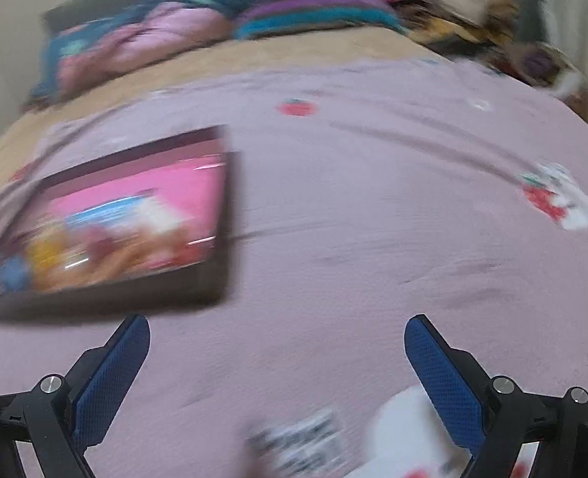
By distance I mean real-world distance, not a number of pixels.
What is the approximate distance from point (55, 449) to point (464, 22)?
6.062 ft

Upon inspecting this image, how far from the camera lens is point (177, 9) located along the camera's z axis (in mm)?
1024

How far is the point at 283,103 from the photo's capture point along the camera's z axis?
1.485 feet

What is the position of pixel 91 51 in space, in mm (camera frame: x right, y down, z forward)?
(-820, -763, 926)

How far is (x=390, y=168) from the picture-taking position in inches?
11.62

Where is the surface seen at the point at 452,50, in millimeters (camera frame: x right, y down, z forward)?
(826, -949, 1265)

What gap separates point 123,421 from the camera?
0.507 feet

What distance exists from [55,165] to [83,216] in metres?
0.25

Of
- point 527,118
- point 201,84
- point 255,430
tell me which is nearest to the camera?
point 255,430

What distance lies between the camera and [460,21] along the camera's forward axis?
1.17 m

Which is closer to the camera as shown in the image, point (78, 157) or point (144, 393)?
point (144, 393)

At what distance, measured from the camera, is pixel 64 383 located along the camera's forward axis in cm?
5.9

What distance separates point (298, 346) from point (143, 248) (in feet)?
0.43

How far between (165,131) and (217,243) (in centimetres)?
30.5

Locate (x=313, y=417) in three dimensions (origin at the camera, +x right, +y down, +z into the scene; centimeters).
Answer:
(1.2, 9.6, 15.1)

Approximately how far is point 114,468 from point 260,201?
0.25m

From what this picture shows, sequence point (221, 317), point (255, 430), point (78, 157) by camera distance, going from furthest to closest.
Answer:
point (78, 157) → point (221, 317) → point (255, 430)

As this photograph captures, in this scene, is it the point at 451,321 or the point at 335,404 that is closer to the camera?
the point at 335,404

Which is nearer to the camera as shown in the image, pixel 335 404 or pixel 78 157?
pixel 335 404

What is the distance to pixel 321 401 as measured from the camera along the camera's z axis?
157 mm

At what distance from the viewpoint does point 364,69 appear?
1.787ft

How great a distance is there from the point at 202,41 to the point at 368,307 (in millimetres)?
1330

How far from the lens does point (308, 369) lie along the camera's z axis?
6.77 inches
